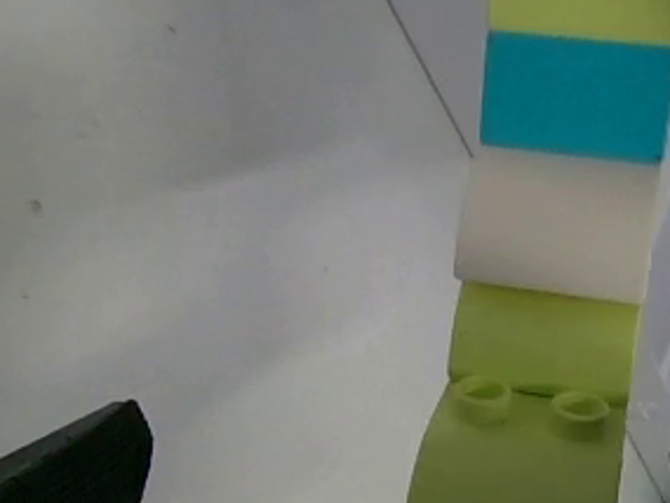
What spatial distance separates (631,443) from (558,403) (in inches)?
16.95

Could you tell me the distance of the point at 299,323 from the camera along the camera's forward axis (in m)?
0.312

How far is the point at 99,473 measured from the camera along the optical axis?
0.440 ft

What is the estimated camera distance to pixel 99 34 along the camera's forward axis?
25.0 centimetres

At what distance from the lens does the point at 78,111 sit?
246 mm

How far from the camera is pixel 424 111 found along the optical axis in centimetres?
35.5

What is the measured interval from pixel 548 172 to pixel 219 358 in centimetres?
16.3

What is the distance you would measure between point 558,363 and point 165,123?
15.7cm

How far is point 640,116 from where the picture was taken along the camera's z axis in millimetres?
142

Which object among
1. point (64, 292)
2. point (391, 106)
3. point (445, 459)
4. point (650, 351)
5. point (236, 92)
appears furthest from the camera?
point (650, 351)

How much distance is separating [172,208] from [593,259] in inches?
6.06

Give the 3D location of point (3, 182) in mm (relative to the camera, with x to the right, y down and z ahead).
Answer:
(-79, -16, 233)

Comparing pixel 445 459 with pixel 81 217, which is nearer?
pixel 445 459

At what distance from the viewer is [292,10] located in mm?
300

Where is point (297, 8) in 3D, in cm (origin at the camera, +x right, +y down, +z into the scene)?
(-1.1, -7.7, 30.2)

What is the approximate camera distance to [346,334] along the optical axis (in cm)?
33.1

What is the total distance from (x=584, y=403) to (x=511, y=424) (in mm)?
12

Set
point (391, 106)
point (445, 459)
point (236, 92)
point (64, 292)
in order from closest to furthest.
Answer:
point (445, 459)
point (64, 292)
point (236, 92)
point (391, 106)

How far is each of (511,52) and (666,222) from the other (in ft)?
1.356

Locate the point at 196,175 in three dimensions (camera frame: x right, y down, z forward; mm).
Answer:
(-40, -22, 276)

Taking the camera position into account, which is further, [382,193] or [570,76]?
[382,193]

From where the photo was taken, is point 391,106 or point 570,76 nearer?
point 570,76

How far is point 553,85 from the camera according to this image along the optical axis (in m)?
0.145
